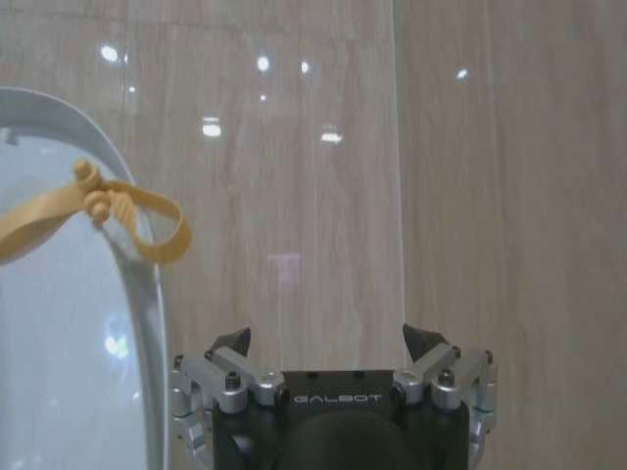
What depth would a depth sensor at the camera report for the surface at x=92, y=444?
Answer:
Approximately 19.7cm
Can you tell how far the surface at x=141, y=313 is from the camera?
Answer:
Approximately 22.7cm
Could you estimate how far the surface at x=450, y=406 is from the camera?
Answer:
Approximately 12.8cm
